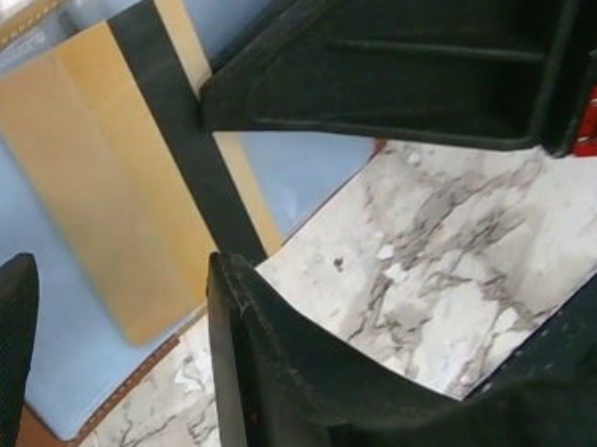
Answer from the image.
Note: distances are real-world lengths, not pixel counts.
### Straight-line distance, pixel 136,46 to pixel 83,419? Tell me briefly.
Around 102 mm.

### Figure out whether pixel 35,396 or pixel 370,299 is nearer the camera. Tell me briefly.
The closer one is pixel 35,396.

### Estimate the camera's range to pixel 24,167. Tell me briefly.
About 162 mm.

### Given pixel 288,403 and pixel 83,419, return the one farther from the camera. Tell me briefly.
My answer is pixel 83,419.

